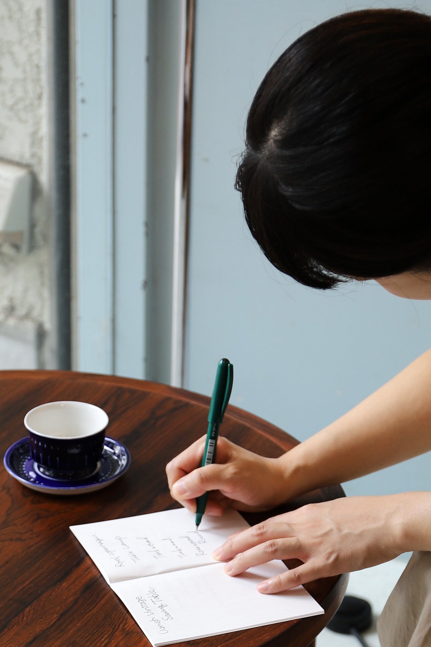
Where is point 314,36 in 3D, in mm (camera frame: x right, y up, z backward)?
(73, 212, -943)

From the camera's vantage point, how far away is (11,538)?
3.63 ft

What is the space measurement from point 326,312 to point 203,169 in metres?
0.31

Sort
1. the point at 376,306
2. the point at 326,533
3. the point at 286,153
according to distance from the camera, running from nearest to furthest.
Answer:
the point at 286,153 < the point at 326,533 < the point at 376,306

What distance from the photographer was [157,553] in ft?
3.60

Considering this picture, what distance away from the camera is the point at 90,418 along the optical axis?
123cm

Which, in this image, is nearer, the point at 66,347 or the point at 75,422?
the point at 75,422

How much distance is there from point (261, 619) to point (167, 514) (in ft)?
0.62

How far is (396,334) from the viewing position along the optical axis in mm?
1931

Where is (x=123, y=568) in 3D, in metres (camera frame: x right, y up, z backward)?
(-0.08, -0.22, -1.07)

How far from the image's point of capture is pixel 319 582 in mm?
1084

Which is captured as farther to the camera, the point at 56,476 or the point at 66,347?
the point at 66,347

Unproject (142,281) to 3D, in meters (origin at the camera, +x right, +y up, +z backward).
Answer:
(-0.12, 0.07, -2.08)

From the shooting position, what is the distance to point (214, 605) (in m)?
1.03

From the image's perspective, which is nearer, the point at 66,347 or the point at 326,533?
the point at 326,533

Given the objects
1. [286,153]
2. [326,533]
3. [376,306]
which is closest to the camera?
[286,153]

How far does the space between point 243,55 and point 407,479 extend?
723mm

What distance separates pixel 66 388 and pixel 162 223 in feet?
2.33

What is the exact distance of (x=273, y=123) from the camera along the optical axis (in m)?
0.95

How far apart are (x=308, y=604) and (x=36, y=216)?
45.4 inches

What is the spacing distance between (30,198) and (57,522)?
0.98 metres

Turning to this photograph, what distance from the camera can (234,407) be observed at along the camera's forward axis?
1349 mm

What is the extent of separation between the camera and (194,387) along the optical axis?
6.91 feet
